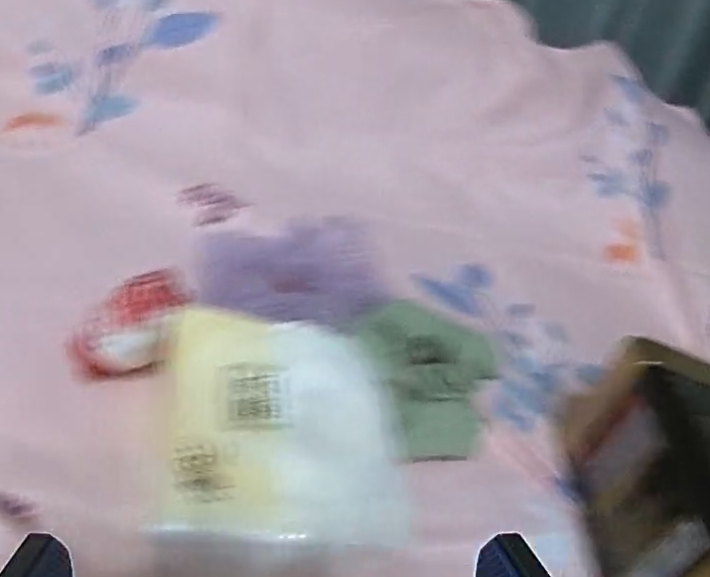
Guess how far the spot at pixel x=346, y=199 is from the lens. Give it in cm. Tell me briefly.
The spot at pixel x=346, y=199 sits about 54.0 cm away.
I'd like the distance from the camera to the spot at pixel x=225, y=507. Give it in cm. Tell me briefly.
That's 19.0 cm.
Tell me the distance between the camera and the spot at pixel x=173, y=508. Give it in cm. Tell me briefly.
18.5 cm.
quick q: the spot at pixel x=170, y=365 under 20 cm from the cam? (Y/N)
N
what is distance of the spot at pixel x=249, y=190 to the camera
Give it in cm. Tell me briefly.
The depth is 49.5 cm.
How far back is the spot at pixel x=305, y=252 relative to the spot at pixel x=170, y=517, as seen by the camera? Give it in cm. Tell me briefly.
I'd say 17.9 cm.
